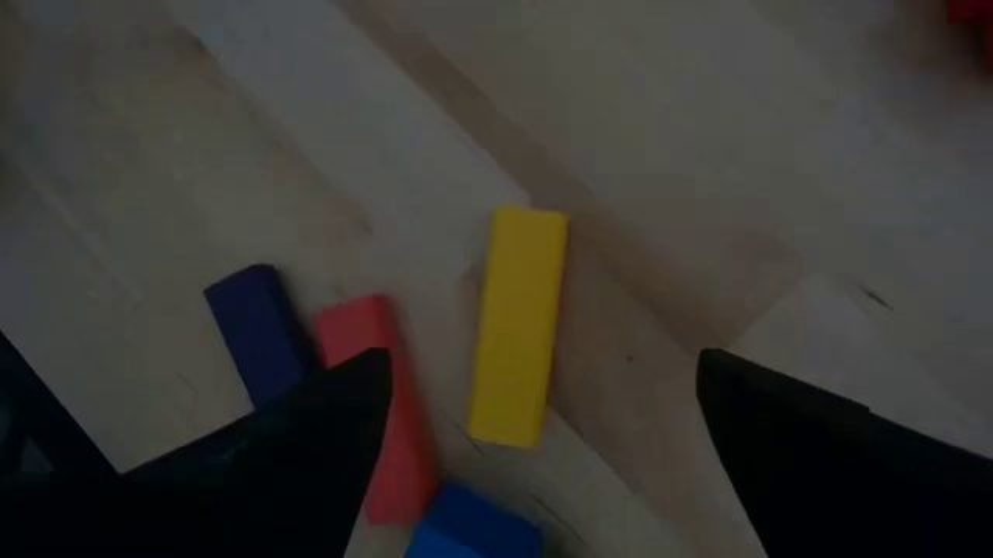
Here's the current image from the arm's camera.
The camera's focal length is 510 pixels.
The yellow bar seen at (529, 231) and the red block seen at (357, 324) are 6.6cm apart.
The width of the yellow bar is 2.4cm.
The camera sees the yellow bar at a depth of 16.0cm.
The overall length of the yellow bar works out to 7.5cm.
The red block seen at (357, 324) lies at roughly 17.2cm from the camera.
